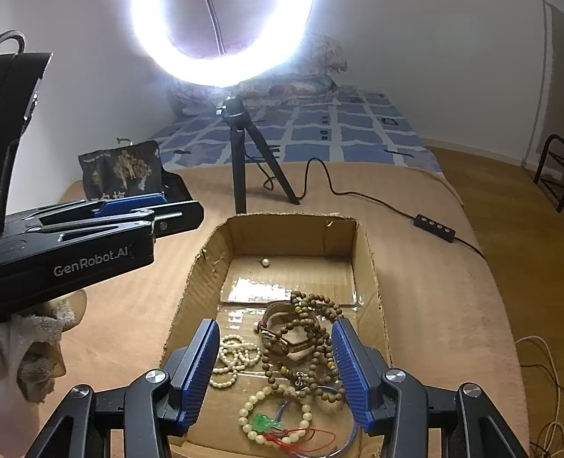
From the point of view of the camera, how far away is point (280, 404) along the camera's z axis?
19.8cm

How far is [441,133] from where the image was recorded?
1.383m

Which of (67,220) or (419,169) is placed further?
(419,169)

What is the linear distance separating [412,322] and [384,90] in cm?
145.4

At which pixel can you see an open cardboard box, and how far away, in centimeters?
[189,297], 24.2 centimeters

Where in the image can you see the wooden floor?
[522, 236]

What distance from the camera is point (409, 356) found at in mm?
226

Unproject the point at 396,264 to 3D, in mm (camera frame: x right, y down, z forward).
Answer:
(148, 44, 325)

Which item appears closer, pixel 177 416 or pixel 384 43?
pixel 177 416

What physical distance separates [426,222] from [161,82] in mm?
1170

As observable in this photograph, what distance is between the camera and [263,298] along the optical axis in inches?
11.54

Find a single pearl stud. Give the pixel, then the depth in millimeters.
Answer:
(265, 263), 329 millimeters

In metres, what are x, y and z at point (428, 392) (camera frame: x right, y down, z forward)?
(0.049, 0.052, 0.067)

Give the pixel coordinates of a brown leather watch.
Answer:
(286,336)

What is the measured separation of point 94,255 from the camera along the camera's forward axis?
0.081 m

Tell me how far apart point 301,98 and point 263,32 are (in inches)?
33.03

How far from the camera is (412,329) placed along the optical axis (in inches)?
9.83

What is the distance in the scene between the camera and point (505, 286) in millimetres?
645

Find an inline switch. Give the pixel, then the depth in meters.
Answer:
(434,227), 0.361 meters

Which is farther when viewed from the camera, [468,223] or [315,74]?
[315,74]

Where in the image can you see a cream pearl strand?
(235, 358)

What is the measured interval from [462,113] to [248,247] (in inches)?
64.87

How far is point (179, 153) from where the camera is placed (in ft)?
2.379
